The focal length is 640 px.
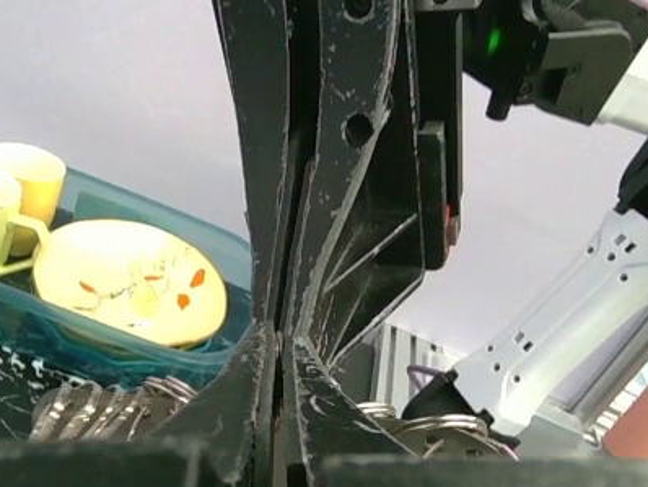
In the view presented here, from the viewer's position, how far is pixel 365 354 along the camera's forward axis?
810mm

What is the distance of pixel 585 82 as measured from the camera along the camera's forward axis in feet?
0.938

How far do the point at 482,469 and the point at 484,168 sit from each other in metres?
0.771

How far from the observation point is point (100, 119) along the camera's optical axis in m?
0.815

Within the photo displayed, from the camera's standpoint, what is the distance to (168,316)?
64.2 cm

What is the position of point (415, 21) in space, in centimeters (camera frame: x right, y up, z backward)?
(2.6, 6.3, -18.3)

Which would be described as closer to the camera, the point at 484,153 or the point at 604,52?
the point at 604,52

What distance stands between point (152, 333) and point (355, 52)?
1.608ft

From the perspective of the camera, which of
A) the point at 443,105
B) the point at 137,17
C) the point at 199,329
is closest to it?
the point at 443,105

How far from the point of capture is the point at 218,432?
84mm

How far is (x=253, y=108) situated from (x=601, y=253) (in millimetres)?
393

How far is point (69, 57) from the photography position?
78.5cm

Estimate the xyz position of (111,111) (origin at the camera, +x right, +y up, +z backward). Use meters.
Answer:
(-0.273, 0.169, -0.808)

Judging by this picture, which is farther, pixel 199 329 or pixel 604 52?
pixel 199 329

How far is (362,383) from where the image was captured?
75.5 centimetres

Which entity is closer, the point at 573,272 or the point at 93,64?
the point at 573,272

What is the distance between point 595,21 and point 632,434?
68.9cm

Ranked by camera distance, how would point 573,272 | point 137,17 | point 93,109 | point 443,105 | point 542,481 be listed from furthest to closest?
point 93,109 > point 137,17 > point 573,272 > point 443,105 > point 542,481

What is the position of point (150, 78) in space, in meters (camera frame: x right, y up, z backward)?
(-0.216, 0.204, -0.785)

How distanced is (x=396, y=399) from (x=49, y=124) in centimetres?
56.8

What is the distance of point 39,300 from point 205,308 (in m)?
0.184

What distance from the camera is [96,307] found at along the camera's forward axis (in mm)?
614

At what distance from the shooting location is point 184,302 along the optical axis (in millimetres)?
671
